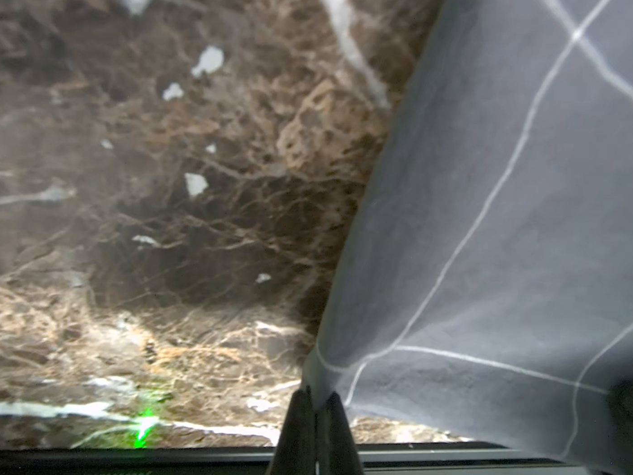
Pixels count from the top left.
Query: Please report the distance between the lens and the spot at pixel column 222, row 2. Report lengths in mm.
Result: 68 millimeters
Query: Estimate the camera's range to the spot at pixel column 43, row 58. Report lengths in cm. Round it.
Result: 7 centimeters
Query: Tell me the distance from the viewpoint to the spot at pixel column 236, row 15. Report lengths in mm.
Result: 70 millimeters
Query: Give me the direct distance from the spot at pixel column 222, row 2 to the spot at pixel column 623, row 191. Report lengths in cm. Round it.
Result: 10 centimeters
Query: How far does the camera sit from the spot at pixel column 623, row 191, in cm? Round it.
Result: 7 centimeters
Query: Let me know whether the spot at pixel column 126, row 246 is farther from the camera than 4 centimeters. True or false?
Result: true
